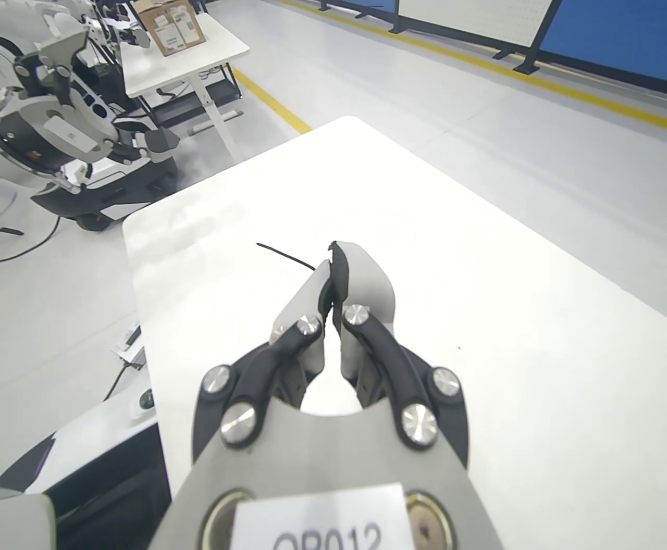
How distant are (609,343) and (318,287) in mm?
381

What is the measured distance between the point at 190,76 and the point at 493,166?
1528 mm

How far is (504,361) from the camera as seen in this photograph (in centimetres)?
28.3

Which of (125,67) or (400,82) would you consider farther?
(400,82)

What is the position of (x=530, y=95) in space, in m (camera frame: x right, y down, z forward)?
(1.246, -1.082, 1.516)

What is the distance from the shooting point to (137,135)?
31.5cm

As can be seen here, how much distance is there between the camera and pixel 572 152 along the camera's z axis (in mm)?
1247

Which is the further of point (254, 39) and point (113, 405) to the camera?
point (254, 39)

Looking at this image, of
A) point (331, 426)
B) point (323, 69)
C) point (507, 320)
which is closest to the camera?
point (331, 426)

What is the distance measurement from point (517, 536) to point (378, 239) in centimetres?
35.5

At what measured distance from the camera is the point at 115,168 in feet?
4.066

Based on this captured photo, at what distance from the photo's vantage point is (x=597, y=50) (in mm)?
1419

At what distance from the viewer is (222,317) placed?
1.143 ft

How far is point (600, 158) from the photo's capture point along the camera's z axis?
1.206m

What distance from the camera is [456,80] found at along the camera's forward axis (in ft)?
5.568

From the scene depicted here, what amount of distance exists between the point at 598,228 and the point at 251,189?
142.1 centimetres

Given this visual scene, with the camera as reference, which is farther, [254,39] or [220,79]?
[254,39]

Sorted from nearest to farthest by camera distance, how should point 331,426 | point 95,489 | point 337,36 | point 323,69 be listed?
point 331,426 → point 95,489 → point 323,69 → point 337,36

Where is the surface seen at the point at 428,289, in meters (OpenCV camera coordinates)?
(0.132, 0.037, 0.339)

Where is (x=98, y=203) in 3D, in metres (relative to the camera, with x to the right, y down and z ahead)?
(-1.342, -0.336, 1.294)

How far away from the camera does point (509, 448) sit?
244mm

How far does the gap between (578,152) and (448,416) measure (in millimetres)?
1825

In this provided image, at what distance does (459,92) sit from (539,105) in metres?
0.486
